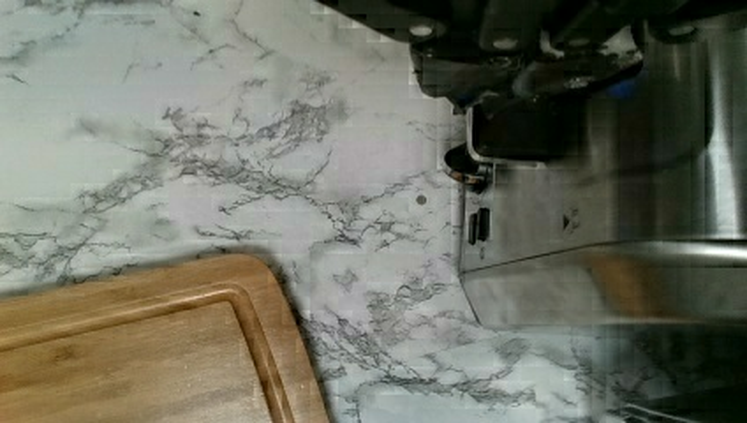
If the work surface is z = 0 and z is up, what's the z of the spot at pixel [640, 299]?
About 6.3 inches
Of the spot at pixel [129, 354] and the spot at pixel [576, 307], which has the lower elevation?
The spot at pixel [129, 354]
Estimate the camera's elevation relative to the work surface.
About 12.1 inches
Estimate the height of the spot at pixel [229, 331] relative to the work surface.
About 0.8 inches
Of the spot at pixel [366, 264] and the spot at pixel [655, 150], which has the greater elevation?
The spot at pixel [655, 150]
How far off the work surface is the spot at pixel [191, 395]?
About 0.8 inches
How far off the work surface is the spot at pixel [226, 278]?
About 0.7 inches
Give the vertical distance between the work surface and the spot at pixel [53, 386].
About 0.8 inches
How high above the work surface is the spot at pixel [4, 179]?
About 0.0 inches
